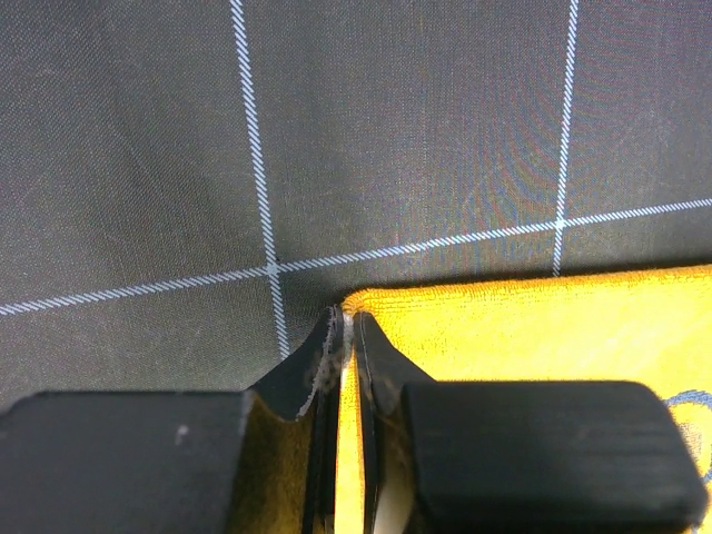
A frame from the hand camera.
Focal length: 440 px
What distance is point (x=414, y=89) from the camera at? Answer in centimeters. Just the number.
13.8

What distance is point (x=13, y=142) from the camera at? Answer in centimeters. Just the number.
11.5

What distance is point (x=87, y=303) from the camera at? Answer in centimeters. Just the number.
13.0

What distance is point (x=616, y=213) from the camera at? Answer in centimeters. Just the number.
17.1

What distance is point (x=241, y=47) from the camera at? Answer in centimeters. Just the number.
12.2

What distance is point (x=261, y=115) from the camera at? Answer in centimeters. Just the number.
12.8

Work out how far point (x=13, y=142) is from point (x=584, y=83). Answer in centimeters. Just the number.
17.8

